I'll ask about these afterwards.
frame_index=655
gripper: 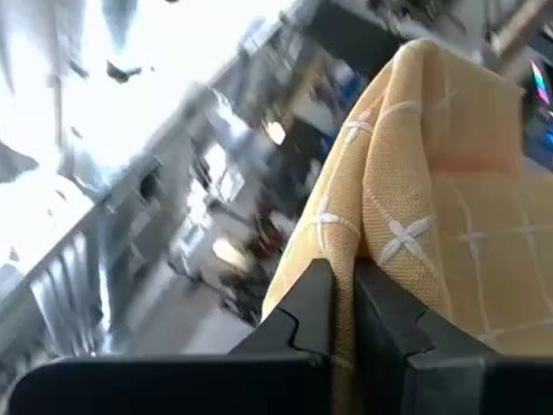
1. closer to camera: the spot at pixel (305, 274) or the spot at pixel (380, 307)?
the spot at pixel (380, 307)
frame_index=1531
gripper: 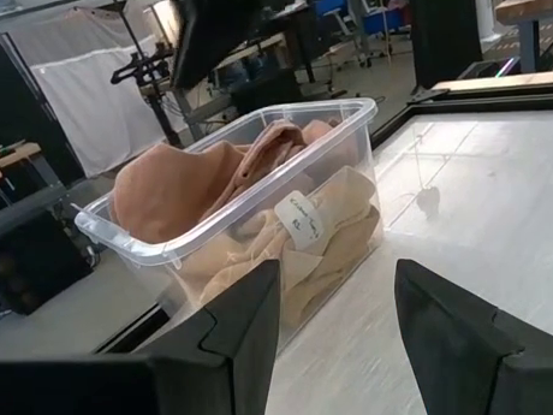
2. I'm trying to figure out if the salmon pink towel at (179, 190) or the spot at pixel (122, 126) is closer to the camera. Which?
the salmon pink towel at (179, 190)
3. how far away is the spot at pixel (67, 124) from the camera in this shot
~13 ft
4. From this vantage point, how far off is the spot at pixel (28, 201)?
~9 ft
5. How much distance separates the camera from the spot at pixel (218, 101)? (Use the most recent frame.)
~12 ft
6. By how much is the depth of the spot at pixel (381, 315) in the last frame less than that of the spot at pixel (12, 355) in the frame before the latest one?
13 ft
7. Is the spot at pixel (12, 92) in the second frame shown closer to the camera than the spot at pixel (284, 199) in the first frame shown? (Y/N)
Y
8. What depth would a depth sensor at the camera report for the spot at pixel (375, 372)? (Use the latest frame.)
~1 ft
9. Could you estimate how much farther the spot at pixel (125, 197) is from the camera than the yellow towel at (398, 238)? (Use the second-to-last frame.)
~15 ft
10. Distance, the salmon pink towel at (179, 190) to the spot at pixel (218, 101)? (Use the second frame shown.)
~11 ft
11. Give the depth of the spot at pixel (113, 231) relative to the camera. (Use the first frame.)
~15 ft
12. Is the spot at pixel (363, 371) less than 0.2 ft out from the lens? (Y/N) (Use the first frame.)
N
